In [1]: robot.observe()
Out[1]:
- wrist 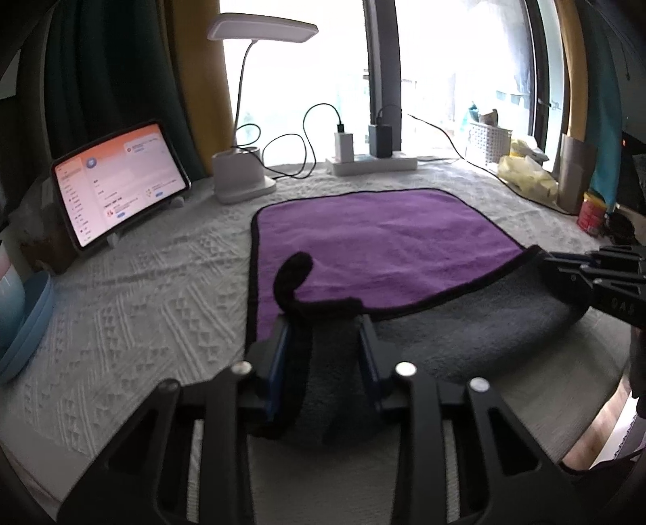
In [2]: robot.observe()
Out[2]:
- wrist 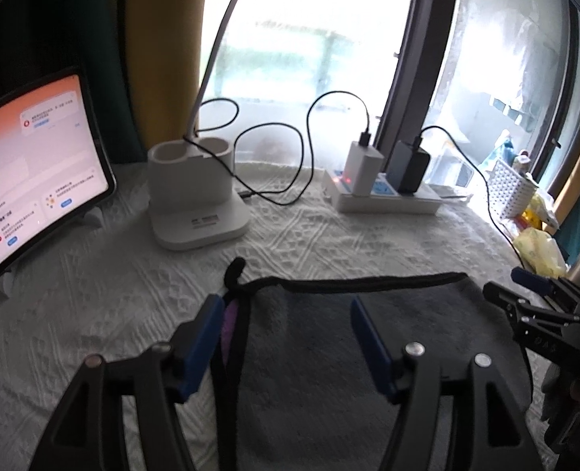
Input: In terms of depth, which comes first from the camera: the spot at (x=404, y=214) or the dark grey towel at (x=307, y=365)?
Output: That's the dark grey towel at (x=307, y=365).
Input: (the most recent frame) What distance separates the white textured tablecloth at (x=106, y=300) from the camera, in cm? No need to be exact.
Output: 16 cm.
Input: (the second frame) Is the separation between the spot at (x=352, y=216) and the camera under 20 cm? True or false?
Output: false
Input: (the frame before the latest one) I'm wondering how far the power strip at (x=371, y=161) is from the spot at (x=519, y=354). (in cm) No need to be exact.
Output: Somewhere around 42 cm.
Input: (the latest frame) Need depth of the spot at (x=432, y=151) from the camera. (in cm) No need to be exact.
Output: Roughly 52 cm from the viewpoint.
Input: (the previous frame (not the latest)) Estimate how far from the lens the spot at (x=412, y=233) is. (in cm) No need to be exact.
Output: Looks like 25 cm.
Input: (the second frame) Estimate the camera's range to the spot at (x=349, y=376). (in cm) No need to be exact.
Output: That's 15 cm.
